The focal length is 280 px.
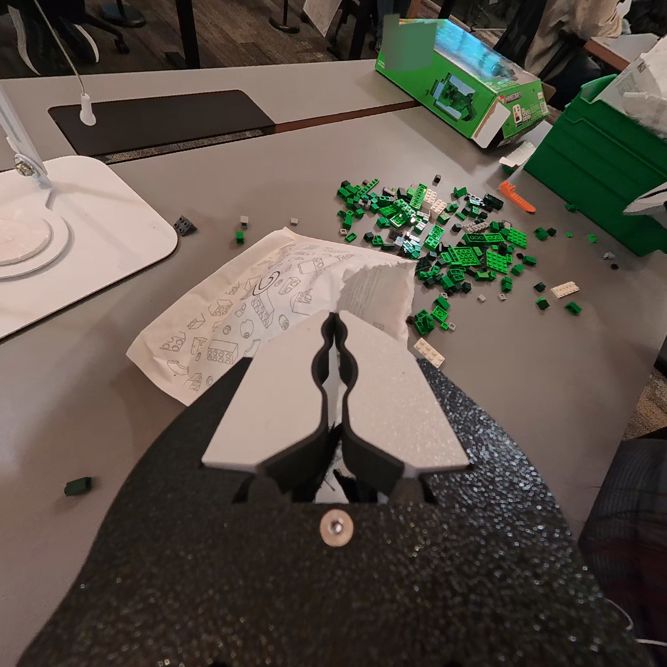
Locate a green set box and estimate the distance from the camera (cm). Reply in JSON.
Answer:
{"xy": [465, 83], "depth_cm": 50.6}

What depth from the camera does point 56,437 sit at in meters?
0.192

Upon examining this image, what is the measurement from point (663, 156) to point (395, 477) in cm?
65.8

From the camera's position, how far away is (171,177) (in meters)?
0.325

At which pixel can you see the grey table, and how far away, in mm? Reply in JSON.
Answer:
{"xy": [288, 180], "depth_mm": 373}

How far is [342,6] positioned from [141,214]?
10.710 feet

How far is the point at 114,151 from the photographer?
1.059ft

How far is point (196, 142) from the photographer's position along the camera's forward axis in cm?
36.7

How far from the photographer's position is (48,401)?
0.658ft

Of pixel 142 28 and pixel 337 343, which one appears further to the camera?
pixel 142 28

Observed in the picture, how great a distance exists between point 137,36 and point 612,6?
8.292 feet

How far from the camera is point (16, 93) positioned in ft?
1.075

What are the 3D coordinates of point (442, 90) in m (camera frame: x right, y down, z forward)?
(0.208, -0.464, 0.535)

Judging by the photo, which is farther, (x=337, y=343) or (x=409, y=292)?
(x=409, y=292)

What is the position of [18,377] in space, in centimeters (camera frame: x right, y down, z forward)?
(-22.8, 3.2, 20.3)

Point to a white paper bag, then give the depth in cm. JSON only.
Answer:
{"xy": [252, 306], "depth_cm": 20.9}

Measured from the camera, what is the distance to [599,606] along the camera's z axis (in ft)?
0.145

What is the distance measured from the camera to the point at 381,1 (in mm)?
2149

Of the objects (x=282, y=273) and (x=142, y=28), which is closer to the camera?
(x=282, y=273)

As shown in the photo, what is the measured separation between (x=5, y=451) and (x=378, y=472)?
256mm
